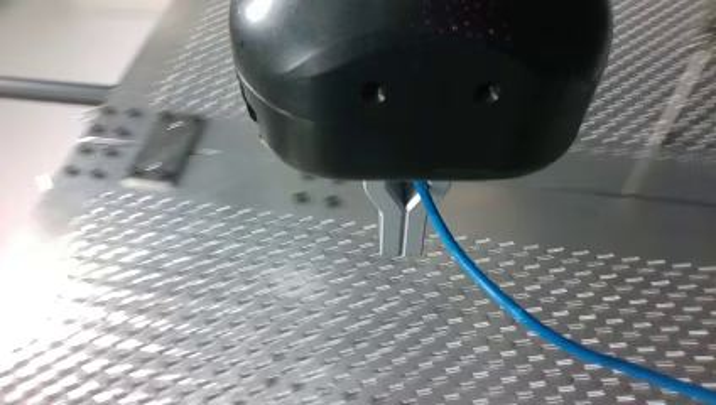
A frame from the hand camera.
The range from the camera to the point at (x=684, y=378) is 14.5 in.
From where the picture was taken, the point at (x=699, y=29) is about 23.9 in away.
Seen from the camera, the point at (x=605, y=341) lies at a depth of 15.3 in.
